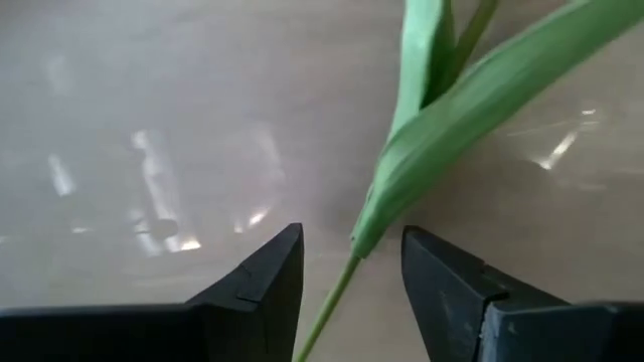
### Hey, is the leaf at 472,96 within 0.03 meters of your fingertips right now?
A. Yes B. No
B. No

